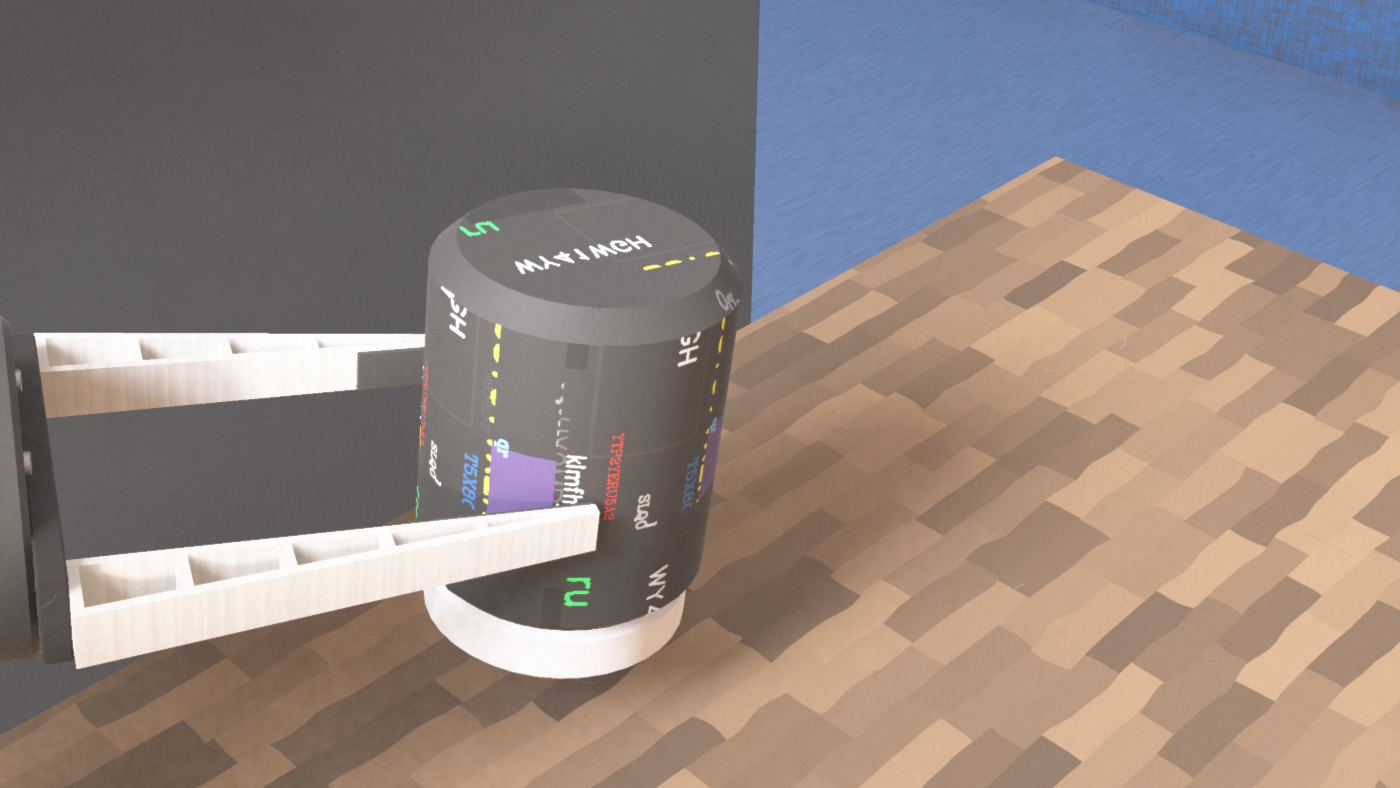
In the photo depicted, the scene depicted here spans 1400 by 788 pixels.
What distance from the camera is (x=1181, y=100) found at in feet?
7.769

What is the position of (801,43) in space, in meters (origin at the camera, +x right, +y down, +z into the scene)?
(0.143, -0.493, 2.512)

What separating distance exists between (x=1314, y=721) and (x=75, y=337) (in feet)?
1.096

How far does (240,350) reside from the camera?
17.73 inches

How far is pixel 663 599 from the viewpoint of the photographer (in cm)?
43.6

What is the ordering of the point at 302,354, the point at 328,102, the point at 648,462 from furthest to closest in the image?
the point at 328,102
the point at 302,354
the point at 648,462

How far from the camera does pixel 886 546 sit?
53.2 cm

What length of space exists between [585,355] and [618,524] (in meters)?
0.047

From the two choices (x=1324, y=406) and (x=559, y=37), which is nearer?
(x=1324, y=406)

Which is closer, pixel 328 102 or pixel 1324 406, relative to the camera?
pixel 1324 406

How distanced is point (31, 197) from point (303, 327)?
0.138 meters

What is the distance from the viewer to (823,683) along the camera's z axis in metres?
0.484

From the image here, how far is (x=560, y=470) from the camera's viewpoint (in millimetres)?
403

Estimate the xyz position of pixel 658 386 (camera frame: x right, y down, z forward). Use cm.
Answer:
(-0.9, -0.2, 39.7)

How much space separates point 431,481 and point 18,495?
0.099 m

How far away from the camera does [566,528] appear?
401 mm

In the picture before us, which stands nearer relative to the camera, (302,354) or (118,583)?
(118,583)

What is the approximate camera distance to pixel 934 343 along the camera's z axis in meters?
0.624

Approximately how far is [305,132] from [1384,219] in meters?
1.717

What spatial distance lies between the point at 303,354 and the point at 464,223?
0.061 meters

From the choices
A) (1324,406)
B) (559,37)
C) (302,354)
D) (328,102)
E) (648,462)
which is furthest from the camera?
(559,37)

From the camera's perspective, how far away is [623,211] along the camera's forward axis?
1.418ft

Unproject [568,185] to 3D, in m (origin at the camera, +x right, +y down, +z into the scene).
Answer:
(-0.059, -0.094, 0.803)
